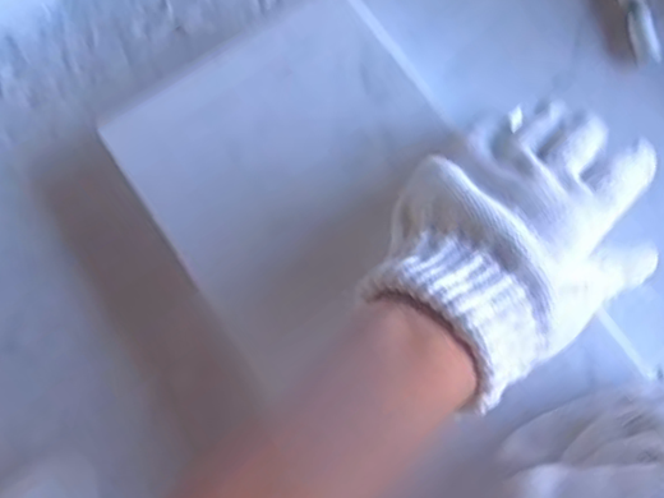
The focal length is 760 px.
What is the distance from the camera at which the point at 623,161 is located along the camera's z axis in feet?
1.119

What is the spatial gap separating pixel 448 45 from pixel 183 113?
0.537 feet

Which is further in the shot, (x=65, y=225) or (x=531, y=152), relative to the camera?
(x=65, y=225)

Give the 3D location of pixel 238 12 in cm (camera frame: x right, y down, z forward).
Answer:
(-5.7, -15.3, 50.0)

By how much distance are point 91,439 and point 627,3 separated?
388 millimetres

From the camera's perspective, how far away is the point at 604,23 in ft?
1.444

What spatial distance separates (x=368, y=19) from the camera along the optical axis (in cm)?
41.7

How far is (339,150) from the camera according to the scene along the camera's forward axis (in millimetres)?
408

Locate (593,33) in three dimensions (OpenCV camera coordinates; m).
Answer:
(0.161, -0.133, 0.441)

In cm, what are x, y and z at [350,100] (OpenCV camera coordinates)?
(1.1, -8.0, 41.0)

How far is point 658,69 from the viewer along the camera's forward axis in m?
0.423

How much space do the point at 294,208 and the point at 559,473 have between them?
0.630ft

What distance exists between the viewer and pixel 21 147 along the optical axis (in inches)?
19.79

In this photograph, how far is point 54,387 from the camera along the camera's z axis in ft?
1.537

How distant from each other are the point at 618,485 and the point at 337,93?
240 mm

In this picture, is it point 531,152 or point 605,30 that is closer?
point 531,152

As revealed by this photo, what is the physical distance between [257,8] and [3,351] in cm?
24.5

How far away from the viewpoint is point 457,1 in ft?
1.544

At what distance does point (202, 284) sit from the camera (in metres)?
0.404

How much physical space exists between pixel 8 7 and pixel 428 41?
10.01 inches
